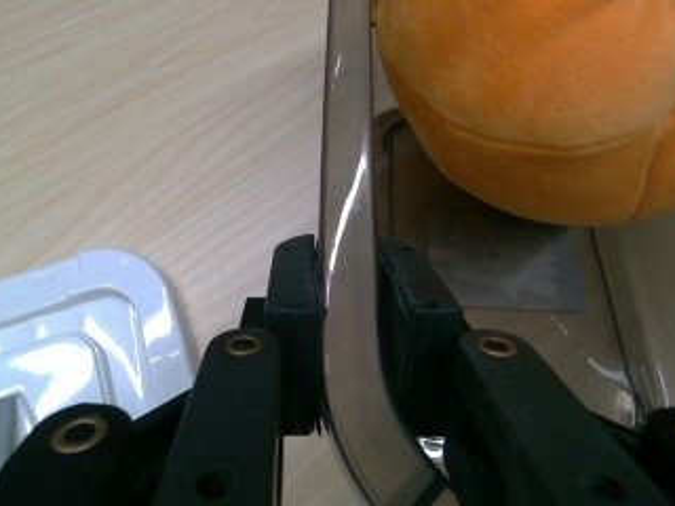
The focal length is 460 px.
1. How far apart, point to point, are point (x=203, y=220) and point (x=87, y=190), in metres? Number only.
0.068
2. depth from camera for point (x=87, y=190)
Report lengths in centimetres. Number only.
23.9
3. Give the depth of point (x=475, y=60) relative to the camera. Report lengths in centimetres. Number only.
12.5
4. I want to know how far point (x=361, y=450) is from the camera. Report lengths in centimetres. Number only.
6.2
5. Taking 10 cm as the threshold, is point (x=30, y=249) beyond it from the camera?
yes
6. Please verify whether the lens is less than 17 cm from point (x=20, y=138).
no
